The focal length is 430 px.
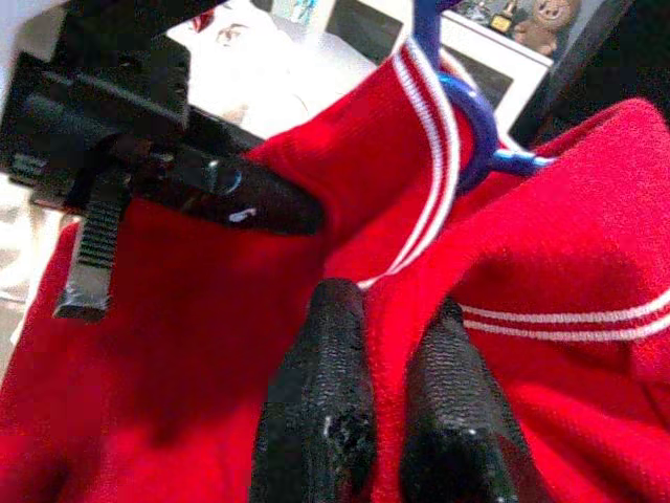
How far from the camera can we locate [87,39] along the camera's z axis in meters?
0.098

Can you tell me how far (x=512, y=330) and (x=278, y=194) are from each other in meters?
0.081

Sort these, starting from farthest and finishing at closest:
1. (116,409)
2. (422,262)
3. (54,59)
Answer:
(116,409), (54,59), (422,262)

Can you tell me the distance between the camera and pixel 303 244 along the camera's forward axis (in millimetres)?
152

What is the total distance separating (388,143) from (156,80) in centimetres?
6.4

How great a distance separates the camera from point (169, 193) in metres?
0.129

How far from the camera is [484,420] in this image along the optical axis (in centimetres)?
5.6

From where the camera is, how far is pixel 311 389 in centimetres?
5.9

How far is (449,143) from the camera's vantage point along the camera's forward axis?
9.4 cm

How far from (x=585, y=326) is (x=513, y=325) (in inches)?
0.53

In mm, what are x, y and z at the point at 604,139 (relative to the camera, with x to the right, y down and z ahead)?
(51, -20, 78)

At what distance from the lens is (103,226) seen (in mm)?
120

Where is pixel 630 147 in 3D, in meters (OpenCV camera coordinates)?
(0.055, -0.019, 0.078)

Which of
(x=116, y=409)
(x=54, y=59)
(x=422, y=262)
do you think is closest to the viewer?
(x=422, y=262)

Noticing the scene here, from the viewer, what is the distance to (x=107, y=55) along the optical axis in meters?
0.102

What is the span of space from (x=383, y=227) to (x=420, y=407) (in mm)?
68

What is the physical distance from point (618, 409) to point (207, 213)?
12.2 cm

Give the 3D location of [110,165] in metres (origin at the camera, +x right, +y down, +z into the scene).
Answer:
(-0.063, -0.023, 0.120)

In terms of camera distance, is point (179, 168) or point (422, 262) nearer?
point (422, 262)

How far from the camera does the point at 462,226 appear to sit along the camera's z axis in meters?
0.076

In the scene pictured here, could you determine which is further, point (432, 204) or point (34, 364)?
point (34, 364)

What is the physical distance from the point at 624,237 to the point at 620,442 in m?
0.044
